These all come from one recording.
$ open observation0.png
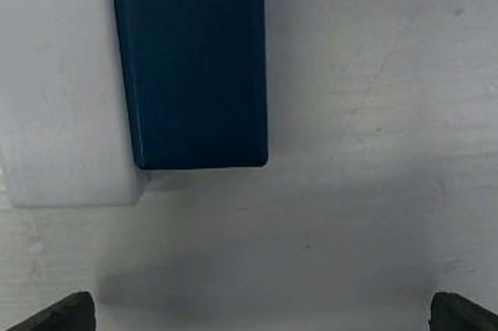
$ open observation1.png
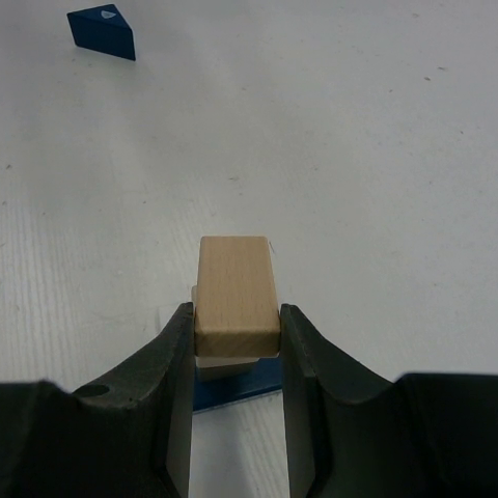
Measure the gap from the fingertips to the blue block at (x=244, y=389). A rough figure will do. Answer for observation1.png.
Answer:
about 3 inches
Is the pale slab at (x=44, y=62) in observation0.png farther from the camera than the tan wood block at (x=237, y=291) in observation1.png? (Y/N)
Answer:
N
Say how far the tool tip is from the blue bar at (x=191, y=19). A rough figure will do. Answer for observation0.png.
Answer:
about 3 inches
